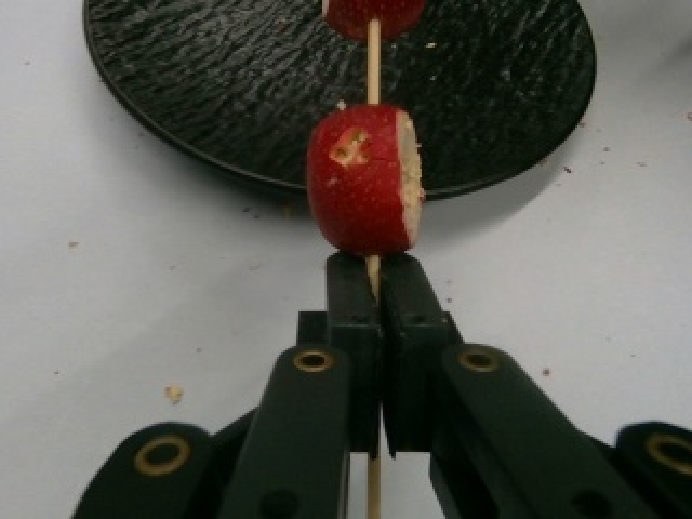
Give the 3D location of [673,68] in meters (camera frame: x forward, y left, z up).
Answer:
(0.237, -0.160, 0.094)

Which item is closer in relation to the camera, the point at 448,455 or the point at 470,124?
the point at 448,455

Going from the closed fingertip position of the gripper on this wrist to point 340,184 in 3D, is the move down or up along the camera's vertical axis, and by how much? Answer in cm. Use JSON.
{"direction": "up", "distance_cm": 2.1}

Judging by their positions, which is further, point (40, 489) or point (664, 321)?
point (664, 321)

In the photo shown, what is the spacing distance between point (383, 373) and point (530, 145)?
11.7cm

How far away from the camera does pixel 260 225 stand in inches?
6.36

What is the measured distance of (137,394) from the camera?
12.9 centimetres

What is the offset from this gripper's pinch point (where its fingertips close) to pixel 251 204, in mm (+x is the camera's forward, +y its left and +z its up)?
(52, 37, 27)

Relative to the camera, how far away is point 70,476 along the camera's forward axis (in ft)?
0.39

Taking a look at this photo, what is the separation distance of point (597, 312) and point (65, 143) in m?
0.20

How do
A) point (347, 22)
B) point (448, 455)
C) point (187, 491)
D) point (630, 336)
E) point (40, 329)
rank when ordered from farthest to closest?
point (630, 336), point (40, 329), point (347, 22), point (448, 455), point (187, 491)

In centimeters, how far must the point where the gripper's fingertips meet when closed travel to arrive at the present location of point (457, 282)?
5.9

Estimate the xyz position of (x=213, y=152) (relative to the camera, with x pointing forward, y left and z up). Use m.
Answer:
(0.146, 0.042, 0.034)

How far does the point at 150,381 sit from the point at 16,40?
16.4 cm

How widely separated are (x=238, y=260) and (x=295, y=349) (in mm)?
85

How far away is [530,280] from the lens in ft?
0.54

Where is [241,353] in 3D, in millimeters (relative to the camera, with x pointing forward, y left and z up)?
(139, 32, -28)

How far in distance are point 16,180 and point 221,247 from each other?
0.254ft

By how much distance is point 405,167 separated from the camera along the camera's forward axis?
0.291 ft

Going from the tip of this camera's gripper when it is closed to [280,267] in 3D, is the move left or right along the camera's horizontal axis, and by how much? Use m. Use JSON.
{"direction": "left", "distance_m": 0.025}

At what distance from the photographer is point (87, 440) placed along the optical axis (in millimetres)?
122

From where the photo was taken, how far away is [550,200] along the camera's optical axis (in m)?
0.18

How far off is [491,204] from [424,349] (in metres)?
0.12

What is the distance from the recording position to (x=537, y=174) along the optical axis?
191mm

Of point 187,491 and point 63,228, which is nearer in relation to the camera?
point 187,491

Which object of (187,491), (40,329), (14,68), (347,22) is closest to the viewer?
(187,491)

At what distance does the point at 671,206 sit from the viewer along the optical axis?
19.2 cm
